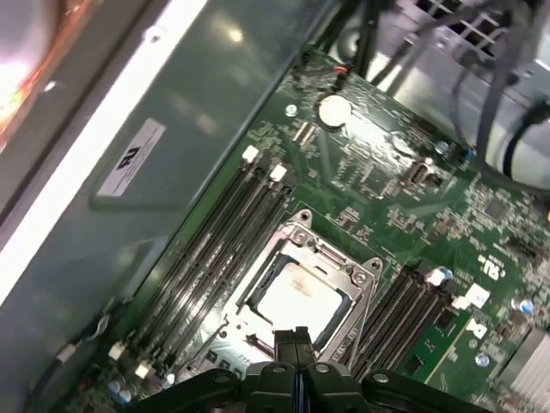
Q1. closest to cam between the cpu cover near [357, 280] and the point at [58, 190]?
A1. The point at [58, 190].

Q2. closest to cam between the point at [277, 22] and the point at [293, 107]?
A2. The point at [277, 22].

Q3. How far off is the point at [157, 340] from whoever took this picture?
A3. About 0.221 m.

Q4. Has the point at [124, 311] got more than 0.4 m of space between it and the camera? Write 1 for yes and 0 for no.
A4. 0

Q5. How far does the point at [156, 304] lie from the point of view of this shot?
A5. About 0.223 m.

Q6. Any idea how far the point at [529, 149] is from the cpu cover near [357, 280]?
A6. About 0.152 m.

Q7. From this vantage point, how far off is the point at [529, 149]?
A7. About 0.233 m.

